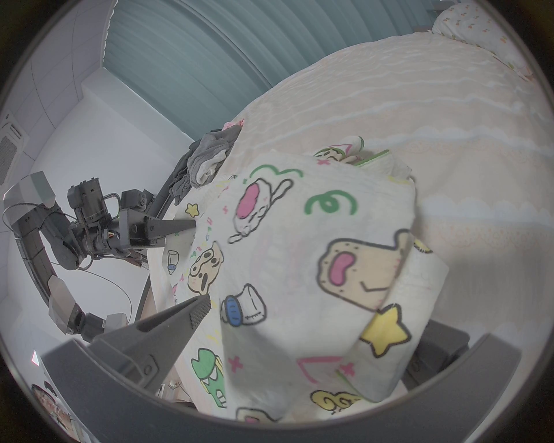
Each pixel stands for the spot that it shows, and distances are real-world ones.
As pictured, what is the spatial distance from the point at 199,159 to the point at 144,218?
32.9 centimetres

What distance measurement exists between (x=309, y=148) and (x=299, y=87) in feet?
1.586

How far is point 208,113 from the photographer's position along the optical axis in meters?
1.541

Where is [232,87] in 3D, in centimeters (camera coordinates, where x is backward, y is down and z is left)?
(-117.8, -137.8, 45.4)

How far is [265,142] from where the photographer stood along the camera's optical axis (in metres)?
0.297

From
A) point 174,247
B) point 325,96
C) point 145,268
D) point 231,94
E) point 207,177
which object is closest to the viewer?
point 174,247

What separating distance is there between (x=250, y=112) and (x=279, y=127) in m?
0.639

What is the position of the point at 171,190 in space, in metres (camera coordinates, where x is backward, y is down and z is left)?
(-0.675, -0.162, 0.550)

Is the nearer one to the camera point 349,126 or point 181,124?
point 349,126

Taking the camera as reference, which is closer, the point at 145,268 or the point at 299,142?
the point at 299,142

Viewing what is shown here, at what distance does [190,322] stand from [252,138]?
42.2cm

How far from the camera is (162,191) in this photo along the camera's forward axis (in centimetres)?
182.7

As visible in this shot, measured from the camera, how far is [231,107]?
1406mm

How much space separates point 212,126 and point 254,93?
84.0cm

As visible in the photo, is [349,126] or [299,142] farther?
[299,142]

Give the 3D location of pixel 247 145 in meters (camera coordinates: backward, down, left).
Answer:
(-0.372, -0.205, 0.080)

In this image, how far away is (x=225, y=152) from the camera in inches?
18.27

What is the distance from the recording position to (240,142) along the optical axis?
1.470ft

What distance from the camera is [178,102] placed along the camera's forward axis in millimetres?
1400

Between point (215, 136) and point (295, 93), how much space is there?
33.4cm

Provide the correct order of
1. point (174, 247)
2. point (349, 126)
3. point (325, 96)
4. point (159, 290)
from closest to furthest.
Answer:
1. point (349, 126)
2. point (174, 247)
3. point (325, 96)
4. point (159, 290)

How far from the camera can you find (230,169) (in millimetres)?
355

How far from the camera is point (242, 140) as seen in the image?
444 mm
